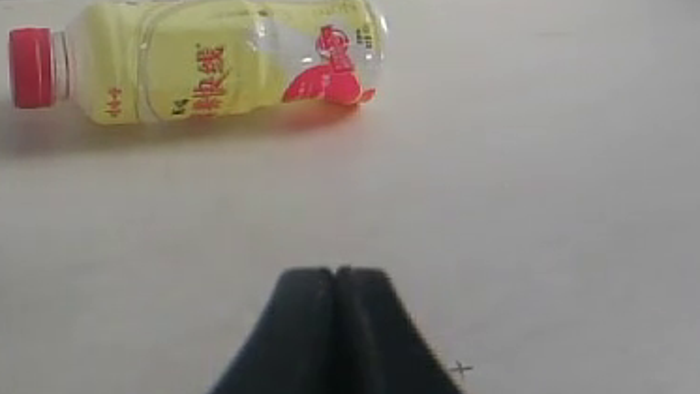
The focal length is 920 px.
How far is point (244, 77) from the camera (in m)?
0.483
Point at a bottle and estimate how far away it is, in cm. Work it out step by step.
Location: (137, 62)
Opposite edges: (12, 70), (381, 48)
Size in the image = √((381 - 12)² + (70 - 48)²) = 370 px
Physical size ≈ 19.1 cm
Depth = focal length × physical size / size in the image = 920 × 19.1 / 370 = 47.5 cm
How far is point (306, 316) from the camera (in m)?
0.100
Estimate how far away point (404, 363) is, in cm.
9.1
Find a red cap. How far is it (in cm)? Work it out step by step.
Location: (32, 87)
Opposite edges: (29, 28), (34, 107)
Size in the image = √((34 - 29)² + (107 - 28)²) = 79 px
Physical size ≈ 3.9 cm
Depth = focal length × physical size / size in the image = 920 × 3.9 / 79 = 45.4 cm
